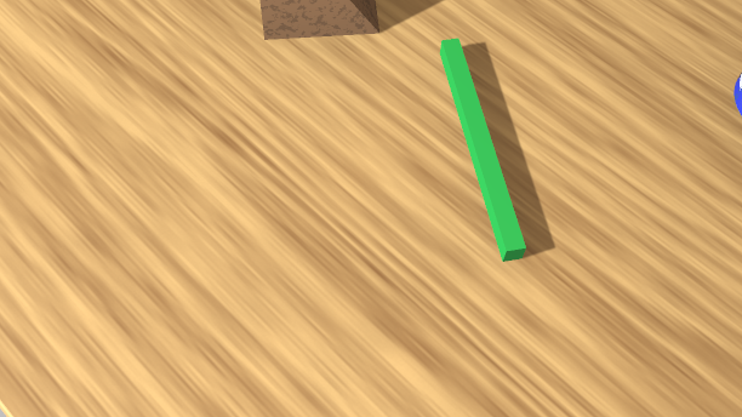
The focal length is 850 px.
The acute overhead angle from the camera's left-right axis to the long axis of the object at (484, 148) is 79 degrees.
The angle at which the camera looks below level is 61 degrees.
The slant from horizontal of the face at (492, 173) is 0 degrees.
